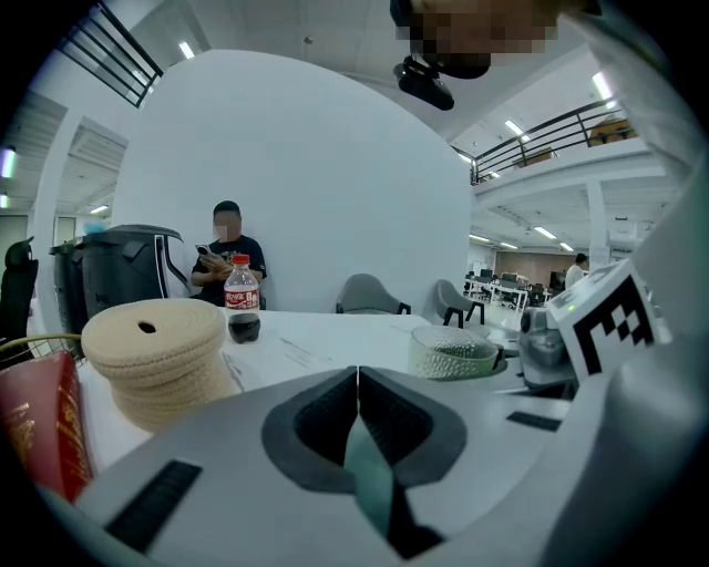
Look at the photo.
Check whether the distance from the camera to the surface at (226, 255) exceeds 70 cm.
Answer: yes
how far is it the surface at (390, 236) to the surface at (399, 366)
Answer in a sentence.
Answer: In the real scene, the surface at (390, 236) and the surface at (399, 366) are separated by 117.7 cm, point to point.
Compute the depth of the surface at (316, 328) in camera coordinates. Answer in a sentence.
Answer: The surface at (316, 328) appears at a camera distance of 36.9 cm.
